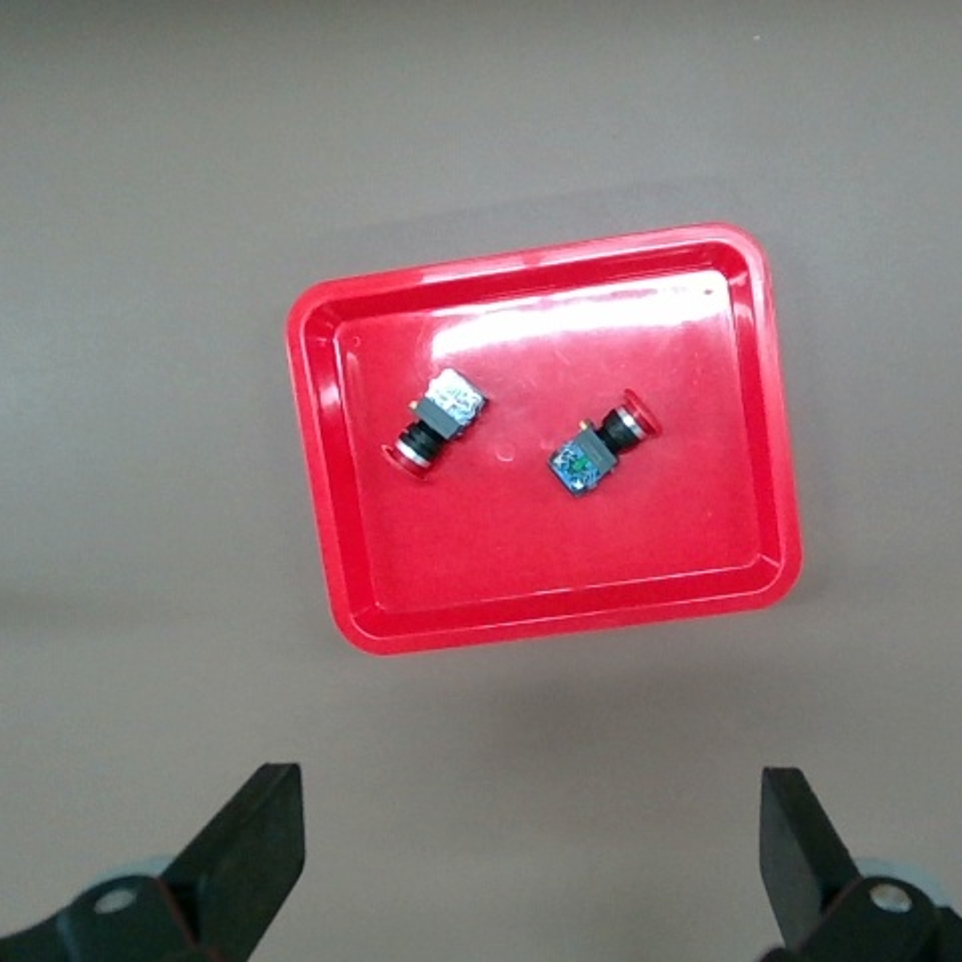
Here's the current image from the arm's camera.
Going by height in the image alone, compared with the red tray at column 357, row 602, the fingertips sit lower.
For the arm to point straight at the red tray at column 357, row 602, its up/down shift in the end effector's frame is 5.4 centimeters down.
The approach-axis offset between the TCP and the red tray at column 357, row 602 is 39.4 centimeters.
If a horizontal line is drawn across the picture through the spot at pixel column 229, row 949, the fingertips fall above it.
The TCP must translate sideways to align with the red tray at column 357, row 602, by 15.4 centimeters left.
